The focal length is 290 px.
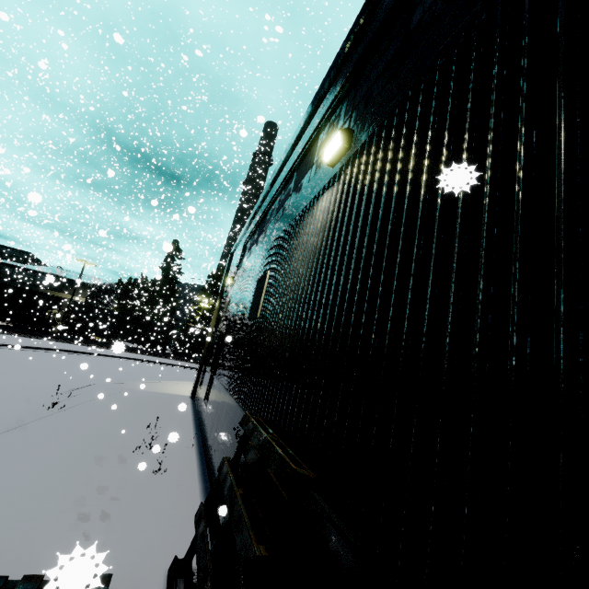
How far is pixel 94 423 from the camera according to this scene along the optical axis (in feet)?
26.1

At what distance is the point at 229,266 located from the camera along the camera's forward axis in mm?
15844

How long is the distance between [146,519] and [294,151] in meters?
7.85

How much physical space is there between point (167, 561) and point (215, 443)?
2.84 metres

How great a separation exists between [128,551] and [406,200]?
16.8ft

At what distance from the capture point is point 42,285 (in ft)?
135

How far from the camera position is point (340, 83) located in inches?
197

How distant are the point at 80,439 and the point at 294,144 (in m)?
8.54

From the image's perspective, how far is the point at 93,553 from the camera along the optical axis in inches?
33.9

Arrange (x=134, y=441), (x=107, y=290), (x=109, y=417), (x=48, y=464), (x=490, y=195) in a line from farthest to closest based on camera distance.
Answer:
(x=107, y=290), (x=109, y=417), (x=134, y=441), (x=48, y=464), (x=490, y=195)

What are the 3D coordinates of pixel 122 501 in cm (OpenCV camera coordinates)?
(-275, 332, 473)

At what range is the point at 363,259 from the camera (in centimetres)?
259

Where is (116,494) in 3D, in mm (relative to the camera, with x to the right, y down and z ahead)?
(-2943, 3308, 4867)

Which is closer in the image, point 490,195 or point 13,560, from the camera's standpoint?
point 490,195

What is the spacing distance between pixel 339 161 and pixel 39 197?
478cm

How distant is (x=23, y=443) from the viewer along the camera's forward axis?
5.99 meters

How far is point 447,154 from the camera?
1.94 m

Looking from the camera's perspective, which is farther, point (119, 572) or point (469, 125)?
point (119, 572)

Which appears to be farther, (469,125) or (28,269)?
(28,269)

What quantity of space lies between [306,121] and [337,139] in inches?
131

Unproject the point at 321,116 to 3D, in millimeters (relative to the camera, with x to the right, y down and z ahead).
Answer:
(516, -3387, 5602)

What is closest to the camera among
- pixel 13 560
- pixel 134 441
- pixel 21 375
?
pixel 13 560

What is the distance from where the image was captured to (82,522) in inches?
159
